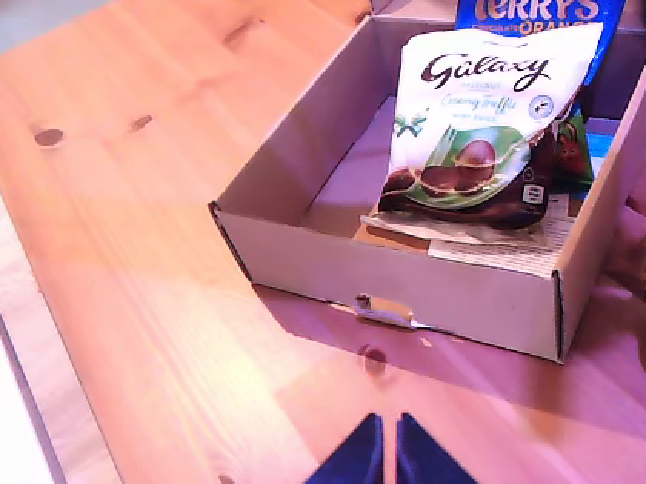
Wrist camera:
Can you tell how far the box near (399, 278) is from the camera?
~0.340 m
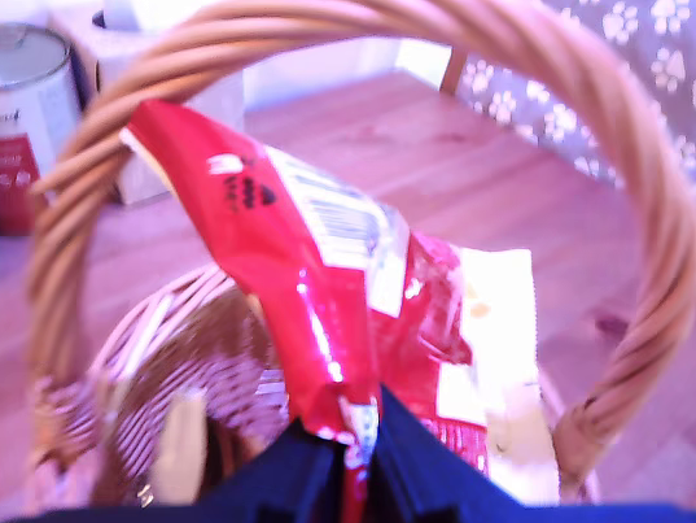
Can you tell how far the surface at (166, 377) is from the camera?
~0.226 m
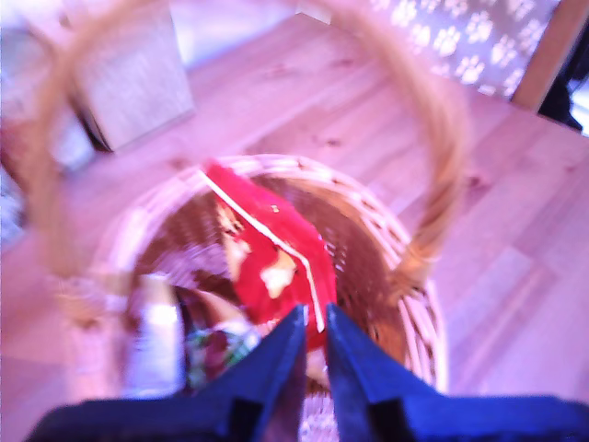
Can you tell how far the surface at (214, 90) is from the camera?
~0.547 m
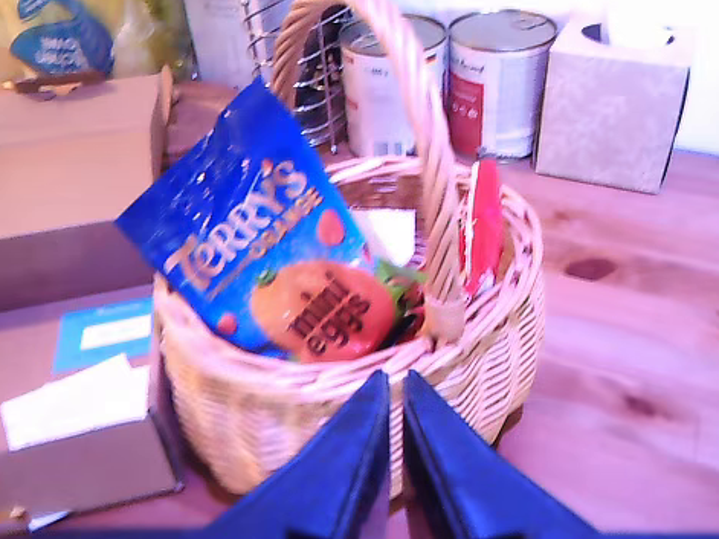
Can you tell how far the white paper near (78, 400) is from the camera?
~0.465 m
